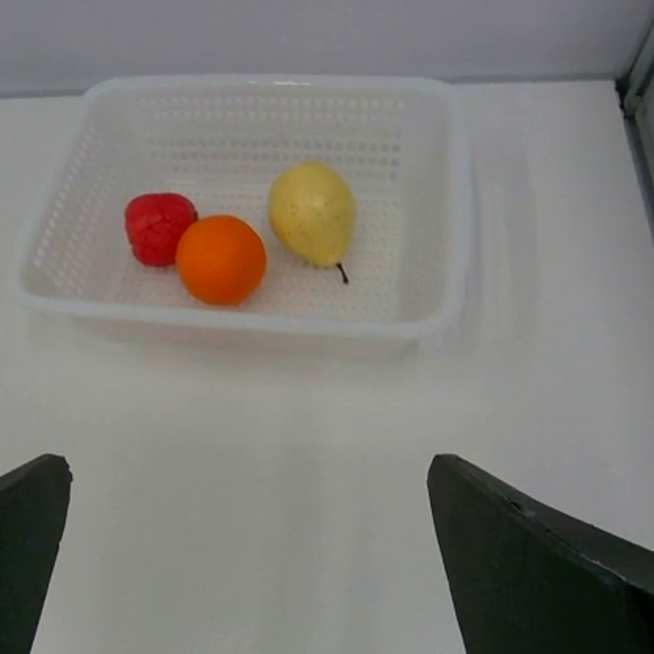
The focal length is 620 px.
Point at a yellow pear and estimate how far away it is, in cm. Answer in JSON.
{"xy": [312, 204], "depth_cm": 51.6}
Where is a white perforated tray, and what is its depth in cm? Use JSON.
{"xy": [210, 140], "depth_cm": 61.0}
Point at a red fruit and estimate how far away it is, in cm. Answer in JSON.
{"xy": [158, 218], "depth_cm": 53.5}
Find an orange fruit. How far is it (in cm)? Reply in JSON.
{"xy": [221, 254], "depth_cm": 50.0}
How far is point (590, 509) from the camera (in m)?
0.441
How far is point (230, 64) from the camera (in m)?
0.699
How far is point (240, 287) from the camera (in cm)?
51.5
